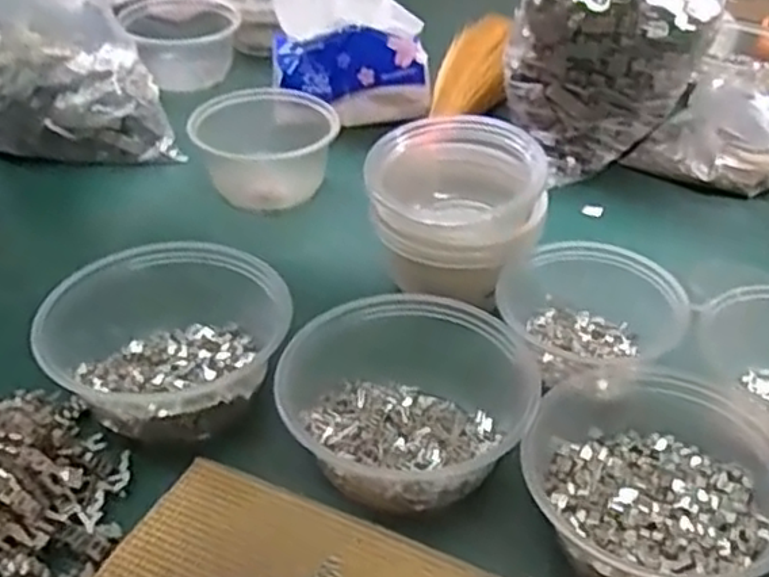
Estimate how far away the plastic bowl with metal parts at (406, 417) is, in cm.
47.7
